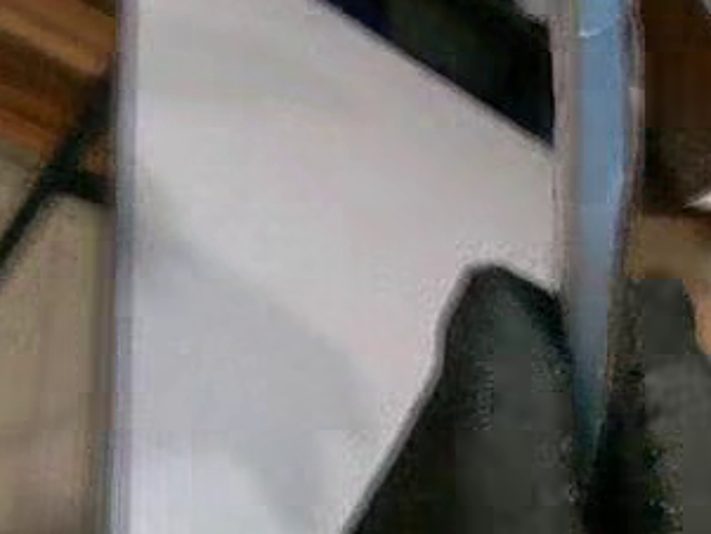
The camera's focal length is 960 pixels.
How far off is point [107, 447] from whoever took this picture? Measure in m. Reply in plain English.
Point [107, 447] sits about 0.286 m away.
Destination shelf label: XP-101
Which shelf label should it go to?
It should go to the shelf labelled XP-101.
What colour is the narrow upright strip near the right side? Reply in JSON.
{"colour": "light blue"}
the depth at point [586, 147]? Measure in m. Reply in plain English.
Around 0.085 m.
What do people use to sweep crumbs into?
A dustpan
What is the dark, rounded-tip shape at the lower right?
A gripper finger
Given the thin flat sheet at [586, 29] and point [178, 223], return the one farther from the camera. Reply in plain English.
Point [178, 223], I'd say.
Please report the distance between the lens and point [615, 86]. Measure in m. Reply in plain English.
The camera is 0.085 m from point [615, 86].
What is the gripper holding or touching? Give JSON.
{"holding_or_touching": "large flat whitish object"}
